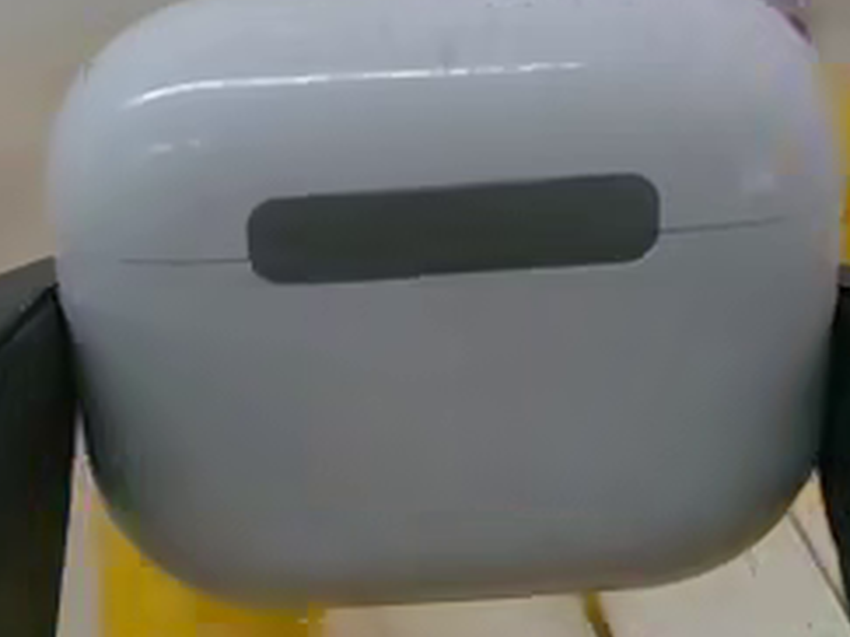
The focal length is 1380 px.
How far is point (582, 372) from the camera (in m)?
0.087
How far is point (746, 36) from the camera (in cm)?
8.4
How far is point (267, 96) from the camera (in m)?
0.085
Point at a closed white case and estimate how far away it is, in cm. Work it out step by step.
Position in the image: (449, 267)
Endpoints: (63, 309), (835, 262)
Apparent span = √((835 - 63)² + (309 - 262)²) = 773 px
True span ≈ 4.9 cm
Depth = focal length × true span / apparent span = 1380 × 4.9 / 773 = 8.7 cm
